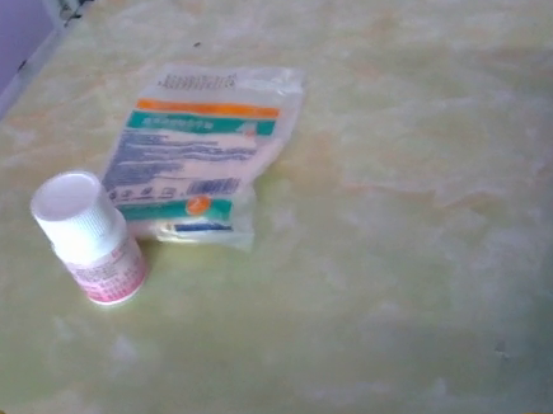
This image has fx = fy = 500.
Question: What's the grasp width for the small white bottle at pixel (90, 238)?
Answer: I'd put it at 2.7 centimeters.

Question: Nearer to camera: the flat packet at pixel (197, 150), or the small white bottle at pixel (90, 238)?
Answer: The small white bottle is closest.

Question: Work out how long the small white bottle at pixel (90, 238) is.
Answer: About 5.5 centimeters.

